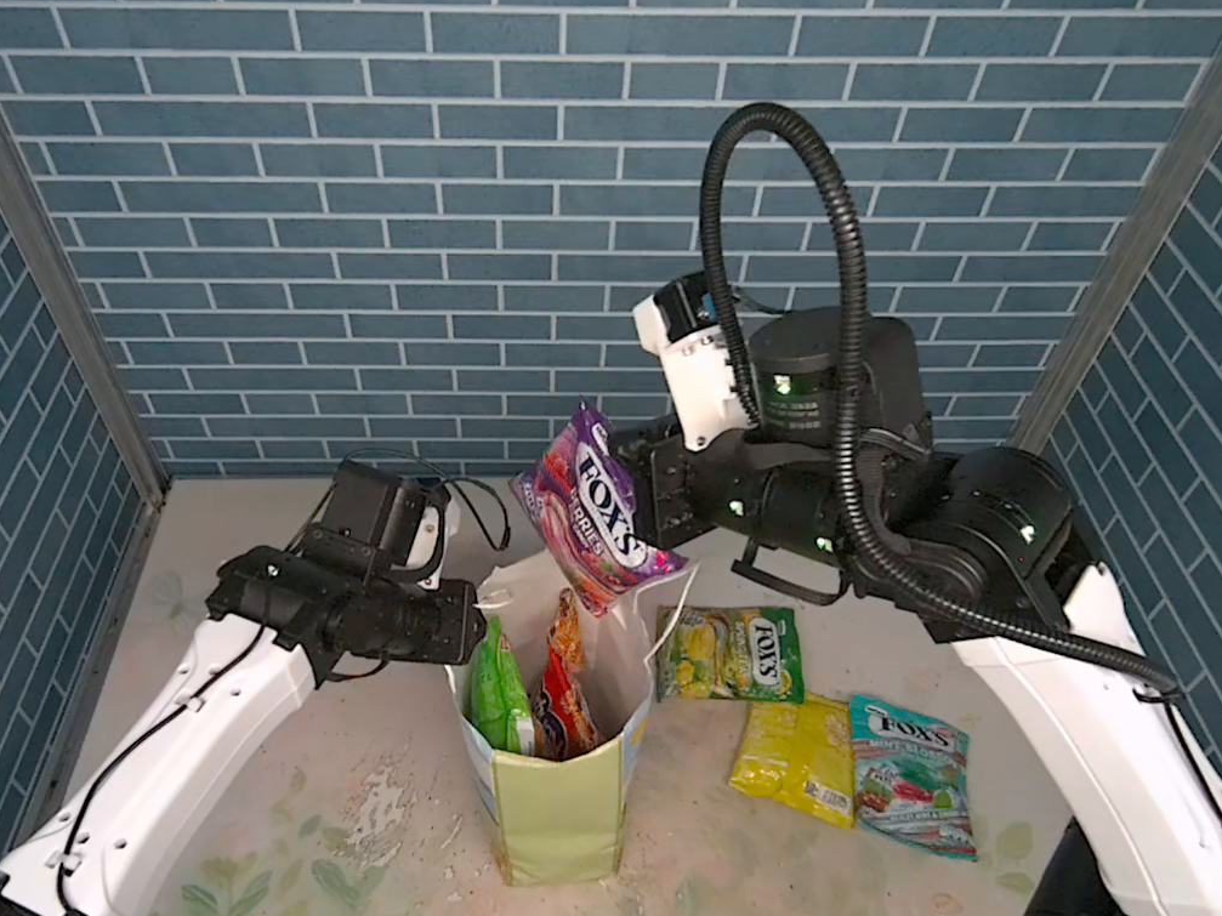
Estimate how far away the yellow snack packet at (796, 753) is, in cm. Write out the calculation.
Edge pixels: (735, 742), (857, 764)
Physical span ~ 12.6 cm
Span in the image = sqrt((857 - 735)**2 + (764 - 742)**2) = 124 px
Focal length ~ 890 px
Distance = focal length * physical span / span in the image = 890 * 12.6 / 124 = 90.4 cm
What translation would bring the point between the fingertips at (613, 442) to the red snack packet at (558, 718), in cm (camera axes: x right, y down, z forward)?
-3.3, 23.1, 25.3
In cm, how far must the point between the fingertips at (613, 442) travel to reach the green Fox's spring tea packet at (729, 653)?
47.7
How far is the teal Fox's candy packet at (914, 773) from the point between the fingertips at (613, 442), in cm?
53.8
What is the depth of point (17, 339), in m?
0.971
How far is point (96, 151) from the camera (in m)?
0.913
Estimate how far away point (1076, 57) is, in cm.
85.1
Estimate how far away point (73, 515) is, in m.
1.078
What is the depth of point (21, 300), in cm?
97.5
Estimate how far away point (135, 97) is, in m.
0.874
